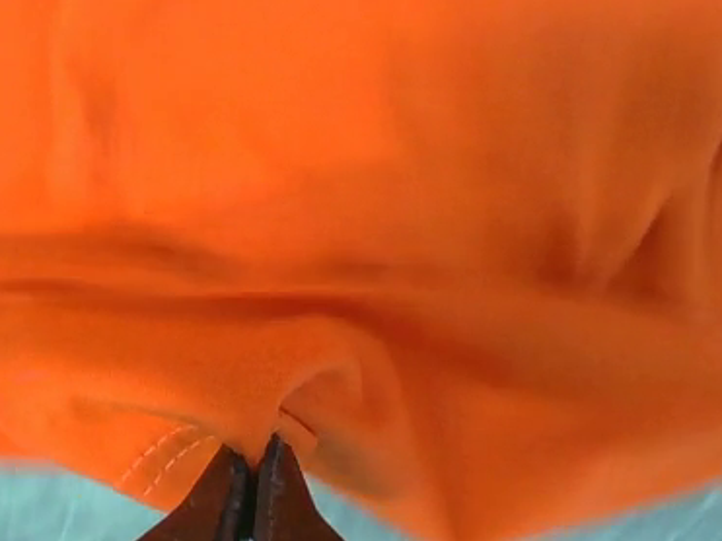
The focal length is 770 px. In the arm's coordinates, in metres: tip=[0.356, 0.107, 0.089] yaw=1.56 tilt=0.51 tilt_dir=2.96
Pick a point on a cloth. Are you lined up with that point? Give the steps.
Cloth: pixel (106, 189)
Going straight down, the gripper lands at: (249, 386)
Offset right in the image ≈ -0.034 m
Offset up in the image ≈ 0.043 m
Image right, in the arm's axes = (cos(yaw), sin(yaw)) = (cos(1.56), sin(1.56)) = (0.011, 1.000)
Image up, in the arm's axes = (-sin(yaw), cos(yaw)) = (-1.000, 0.011)
Move = offset right × image right + offset up × image up = -0.034 × (0.011, 1.000) + 0.043 × (-1.000, 0.011) = (-0.043, -0.034) m
Target = tip + move = (0.356, 0.107) + (-0.043, -0.034) = (0.313, 0.073) m
Length of the move = √((-0.043)² + (-0.034)²) = 0.055 m
Lined up (within 0.02 m)? 0.055 ≥ 0.02, so no
